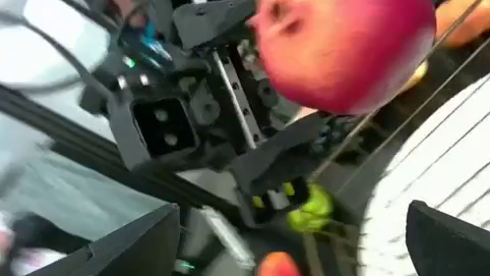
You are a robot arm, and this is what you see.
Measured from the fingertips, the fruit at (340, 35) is 0.079 meters away.
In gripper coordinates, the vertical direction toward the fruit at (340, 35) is up.
